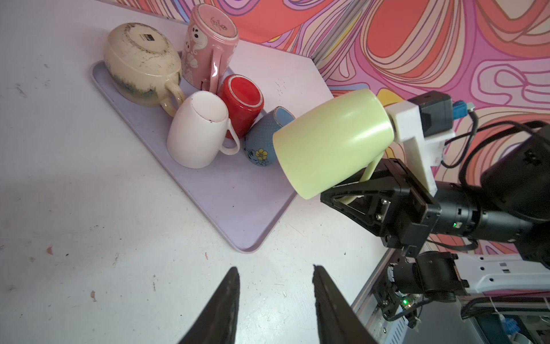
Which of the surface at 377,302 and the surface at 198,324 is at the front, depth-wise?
surface at 198,324
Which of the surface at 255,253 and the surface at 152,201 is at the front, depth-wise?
surface at 152,201
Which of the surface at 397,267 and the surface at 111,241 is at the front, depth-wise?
surface at 111,241
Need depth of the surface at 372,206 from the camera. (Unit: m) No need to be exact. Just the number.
0.23
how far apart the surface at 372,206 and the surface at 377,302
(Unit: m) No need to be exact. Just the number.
0.34
